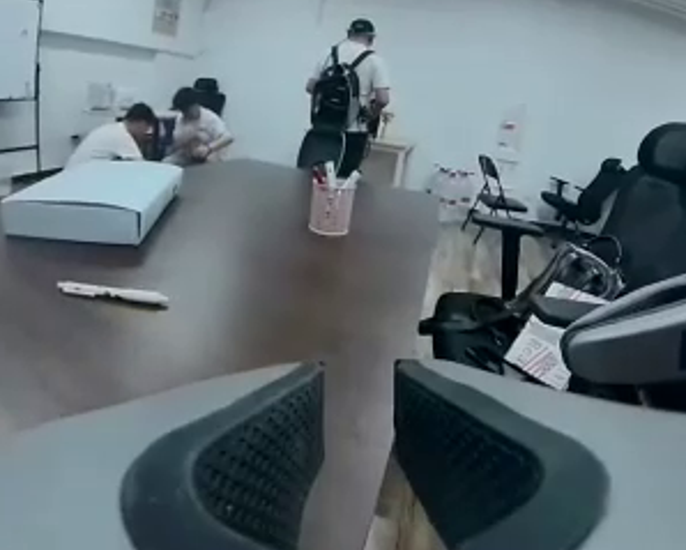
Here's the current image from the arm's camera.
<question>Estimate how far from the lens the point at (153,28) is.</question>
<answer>3.266 metres</answer>
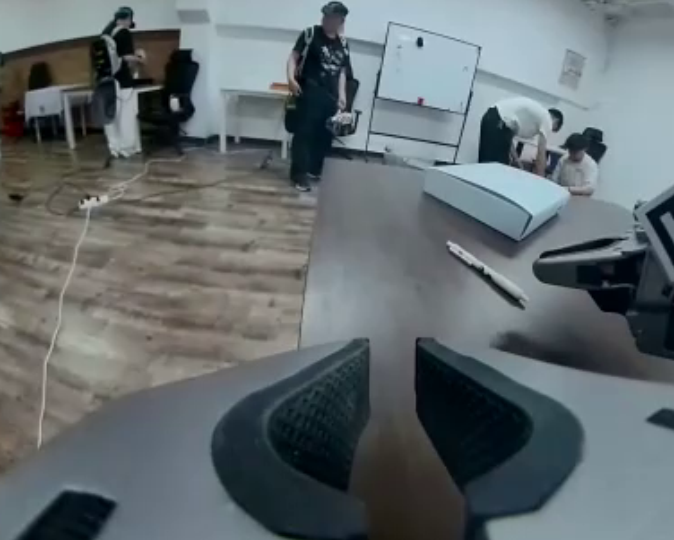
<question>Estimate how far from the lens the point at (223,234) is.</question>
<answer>1.753 metres</answer>
